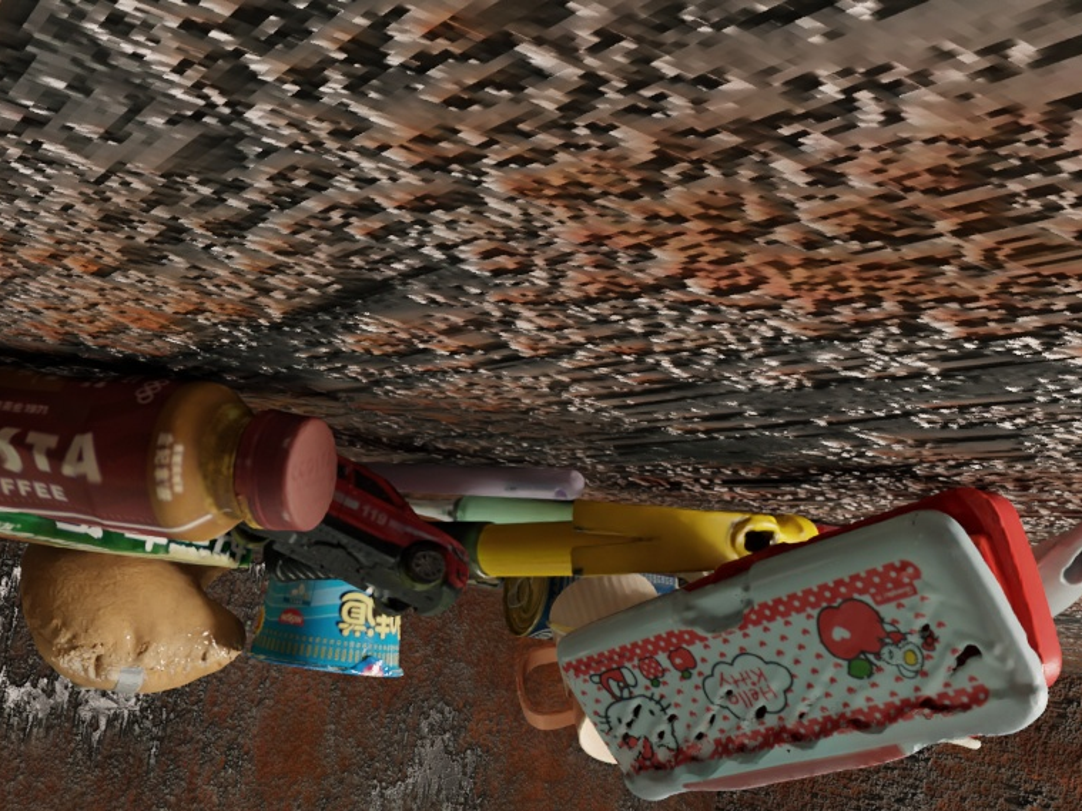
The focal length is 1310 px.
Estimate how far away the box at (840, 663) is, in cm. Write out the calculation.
Endpoints: (599, 733), (1044, 593)
Physical size: about 17.3 cm
Size in the image = sqrt((1044 - 599)^2 + (733 - 593)^2) = 467 px
Distance = focal length * physical size / size in the image = 1310 * 17.3 / 467 = 48.5 cm
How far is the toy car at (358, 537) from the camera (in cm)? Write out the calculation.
Endpoints: (247, 531), (469, 577)
Physical size: about 9.6 cm
Size in the image = sqrt((469 - 247)^2 + (577 - 531)^2) = 227 px
Distance = focal length * physical size / size in the image = 1310 * 9.6 / 227 = 55.4 cm
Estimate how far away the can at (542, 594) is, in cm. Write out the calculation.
Endpoints: (502, 592), (678, 587)
Physical size: about 12.9 cm
Size in the image = sqrt((678 - 502)^2 + (592 - 587)^2) = 176 px
Distance = focal length * physical size / size in the image = 1310 * 12.9 / 176 = 96.0 cm
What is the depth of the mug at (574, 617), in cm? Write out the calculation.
Endpoints: (637, 573), (591, 757)
Physical size: about 12.7 cm
Size in the image = sqrt((637 - 591)^2 + (757 - 573)^2) = 190 px
Distance = focal length * physical size / size in the image = 1310 * 12.7 / 190 = 87.6 cm
